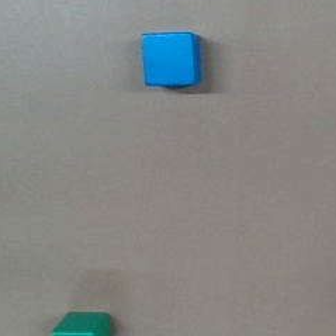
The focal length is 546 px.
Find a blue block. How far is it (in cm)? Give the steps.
Location: (170, 59)
Edge pixels: (172, 31), (172, 87)
Size in the image = 87 - 31 = 56 px
True size: about 5.4 cm
Depth = focal length * true size / size in the image = 546 * 5.4 / 56 = 52.6 cm
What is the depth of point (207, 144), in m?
0.594
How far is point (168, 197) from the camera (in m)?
0.610
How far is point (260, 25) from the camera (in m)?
0.563
